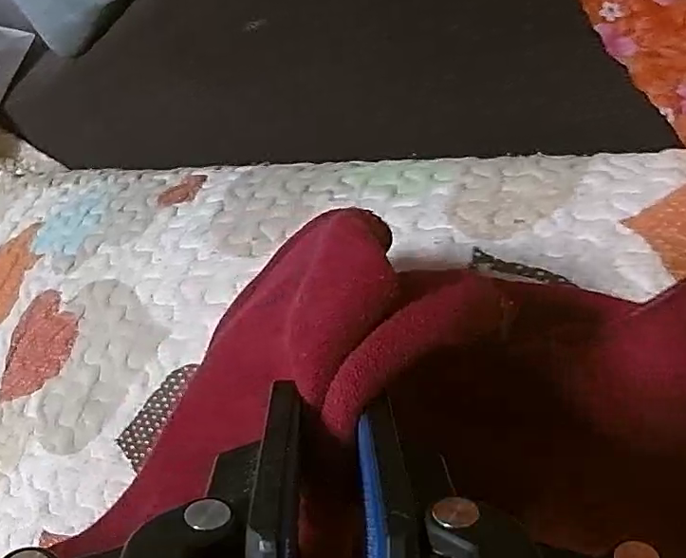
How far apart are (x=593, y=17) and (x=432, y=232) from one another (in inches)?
5.88

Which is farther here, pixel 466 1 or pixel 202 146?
pixel 202 146

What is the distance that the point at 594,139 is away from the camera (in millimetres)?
327

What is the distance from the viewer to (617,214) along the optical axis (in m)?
0.280

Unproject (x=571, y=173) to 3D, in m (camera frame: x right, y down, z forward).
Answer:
(0.133, -0.060, 0.318)

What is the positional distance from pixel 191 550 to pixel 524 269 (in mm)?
239

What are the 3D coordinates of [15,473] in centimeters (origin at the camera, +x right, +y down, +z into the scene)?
(-22.3, 13.7, 34.2)

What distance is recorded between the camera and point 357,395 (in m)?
0.110

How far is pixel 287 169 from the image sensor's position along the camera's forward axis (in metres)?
0.431

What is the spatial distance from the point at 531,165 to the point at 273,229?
0.167 meters

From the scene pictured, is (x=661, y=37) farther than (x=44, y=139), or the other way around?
(x=44, y=139)

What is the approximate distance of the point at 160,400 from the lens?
33.1cm

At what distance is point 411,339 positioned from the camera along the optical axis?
121 millimetres

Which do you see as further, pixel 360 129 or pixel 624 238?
pixel 360 129

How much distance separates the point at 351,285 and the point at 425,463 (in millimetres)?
44

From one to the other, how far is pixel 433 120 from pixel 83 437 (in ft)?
0.992

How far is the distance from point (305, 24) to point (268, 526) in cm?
33.0

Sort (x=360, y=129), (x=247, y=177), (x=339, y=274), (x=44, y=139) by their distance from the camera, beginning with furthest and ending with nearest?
1. (x=44, y=139)
2. (x=247, y=177)
3. (x=360, y=129)
4. (x=339, y=274)

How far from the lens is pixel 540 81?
31.2 centimetres

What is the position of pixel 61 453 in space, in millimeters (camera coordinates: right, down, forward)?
(-181, 116, 338)

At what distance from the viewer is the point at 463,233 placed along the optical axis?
312mm

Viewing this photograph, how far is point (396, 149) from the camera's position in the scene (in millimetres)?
391

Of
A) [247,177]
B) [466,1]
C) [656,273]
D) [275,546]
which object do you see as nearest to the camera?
[275,546]
